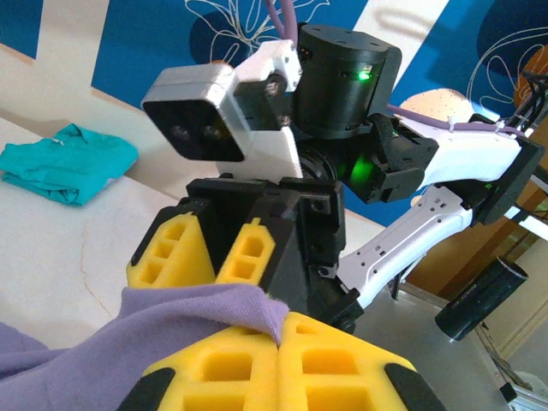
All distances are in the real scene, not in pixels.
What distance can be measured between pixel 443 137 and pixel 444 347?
565 mm

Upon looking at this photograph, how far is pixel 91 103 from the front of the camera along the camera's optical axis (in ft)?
2.252

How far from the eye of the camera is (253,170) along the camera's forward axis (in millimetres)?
186

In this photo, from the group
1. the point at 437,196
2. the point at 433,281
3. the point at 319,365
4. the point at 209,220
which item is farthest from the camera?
the point at 433,281

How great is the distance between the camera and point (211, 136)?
0.153 m

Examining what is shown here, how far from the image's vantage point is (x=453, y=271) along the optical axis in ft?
3.560

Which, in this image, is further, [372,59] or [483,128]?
[483,128]

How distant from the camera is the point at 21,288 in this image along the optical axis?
407mm

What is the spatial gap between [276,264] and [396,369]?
0.075 metres

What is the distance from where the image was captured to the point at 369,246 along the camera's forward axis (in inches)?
18.18

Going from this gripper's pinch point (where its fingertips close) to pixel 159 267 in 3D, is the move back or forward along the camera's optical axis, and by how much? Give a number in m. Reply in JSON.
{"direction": "forward", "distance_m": 0.058}

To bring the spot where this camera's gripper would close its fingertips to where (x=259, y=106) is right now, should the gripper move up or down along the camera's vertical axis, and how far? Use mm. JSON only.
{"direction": "up", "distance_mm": 76}

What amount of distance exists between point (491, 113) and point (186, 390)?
29.94 inches

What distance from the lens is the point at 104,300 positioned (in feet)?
1.455

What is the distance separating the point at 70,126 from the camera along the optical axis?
0.690 m

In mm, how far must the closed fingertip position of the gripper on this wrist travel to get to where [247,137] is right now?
91

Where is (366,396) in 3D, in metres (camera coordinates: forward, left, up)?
(0.058, -0.016, -0.033)

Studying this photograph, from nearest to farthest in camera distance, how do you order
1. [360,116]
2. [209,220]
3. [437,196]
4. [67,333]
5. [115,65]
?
1. [209,220]
2. [360,116]
3. [67,333]
4. [437,196]
5. [115,65]

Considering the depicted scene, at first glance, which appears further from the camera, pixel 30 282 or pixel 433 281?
pixel 433 281

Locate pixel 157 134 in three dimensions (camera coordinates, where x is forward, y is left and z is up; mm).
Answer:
(707, 247, 150)

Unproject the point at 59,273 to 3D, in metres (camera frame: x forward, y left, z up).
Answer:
(0.446, 0.288, -0.092)

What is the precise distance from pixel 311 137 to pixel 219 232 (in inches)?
3.95

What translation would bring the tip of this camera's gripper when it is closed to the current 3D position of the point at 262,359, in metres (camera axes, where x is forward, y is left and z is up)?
(-0.026, 0.004, 0.004)

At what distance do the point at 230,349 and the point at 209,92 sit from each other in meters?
0.098

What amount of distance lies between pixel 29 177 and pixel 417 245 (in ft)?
1.923

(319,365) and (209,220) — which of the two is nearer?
(319,365)

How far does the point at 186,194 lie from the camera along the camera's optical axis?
2.509ft
